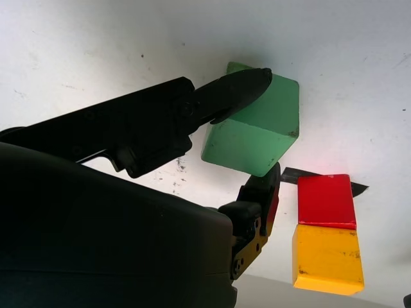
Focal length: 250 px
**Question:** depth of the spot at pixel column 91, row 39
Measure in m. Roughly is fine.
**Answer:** 0.17 m

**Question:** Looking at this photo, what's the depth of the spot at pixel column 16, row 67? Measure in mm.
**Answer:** 203 mm

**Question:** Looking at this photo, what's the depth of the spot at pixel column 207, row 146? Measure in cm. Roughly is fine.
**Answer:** 15 cm

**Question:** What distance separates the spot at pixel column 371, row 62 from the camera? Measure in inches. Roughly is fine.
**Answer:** 6 in

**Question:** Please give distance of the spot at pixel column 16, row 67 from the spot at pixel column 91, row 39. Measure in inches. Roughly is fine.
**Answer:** 3 in

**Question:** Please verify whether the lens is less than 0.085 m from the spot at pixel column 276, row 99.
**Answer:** no

